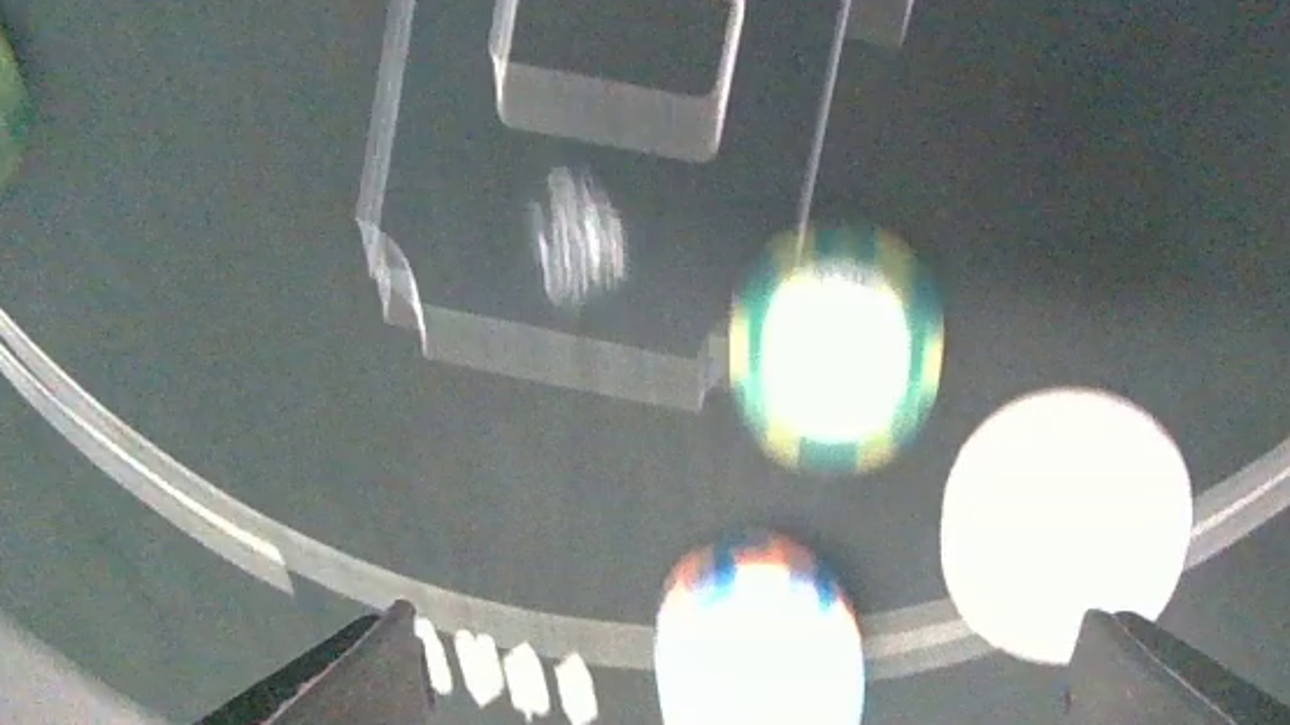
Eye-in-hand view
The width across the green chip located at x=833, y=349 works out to 4.1 cm.
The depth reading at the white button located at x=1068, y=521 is 17.9 cm.
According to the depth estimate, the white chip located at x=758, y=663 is 17.3 cm from the camera.
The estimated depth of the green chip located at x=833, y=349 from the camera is 17.2 cm.
